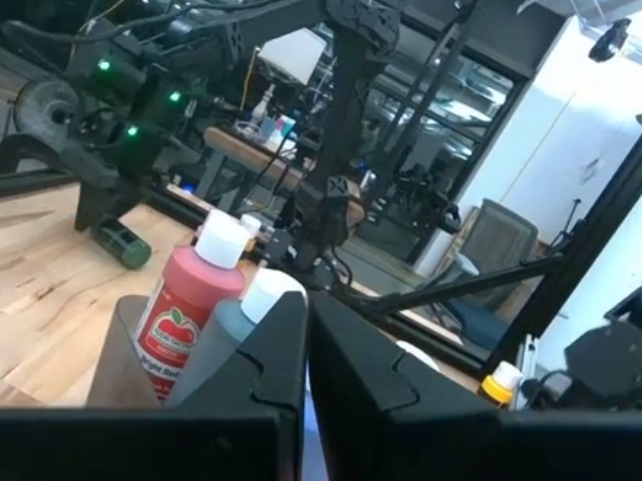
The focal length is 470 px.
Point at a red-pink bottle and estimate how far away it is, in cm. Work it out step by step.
Location: (201, 282)
Edge pixels: (142, 363), (241, 225)
Apparent size = sqrt((241 - 142)**2 + (363 - 225)**2) = 170 px
Actual size ~ 9.6 cm
Distance = focal length * actual size / apparent size = 470 * 9.6 / 170 = 26.5 cm
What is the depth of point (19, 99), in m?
2.780
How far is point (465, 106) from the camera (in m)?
3.593
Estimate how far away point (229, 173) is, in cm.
209.9
